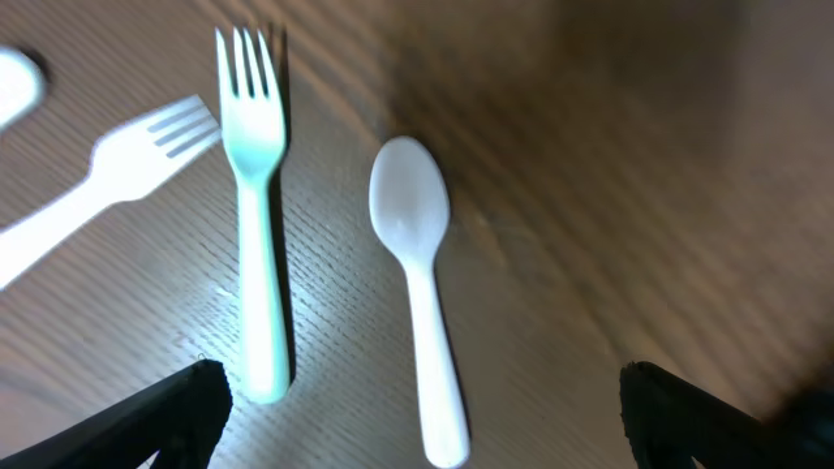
**Question:** State whether the mint-green plastic fork at pixel 253,124 appears left or right of the gripper. Tell me briefly.
**Answer:** Left, as far as I can tell.

**Question:** In the left-right direction, how far is the white fork at pixel 143,151 from the fingers (meters)? Tell me briefly.
**Answer:** 0.114 m left, roughly.

**Question:** The white spoon at pixel 409,199: nearer than 0.2 m to the end effector's fingertips? Reply YES or NO.
**Answer:** YES

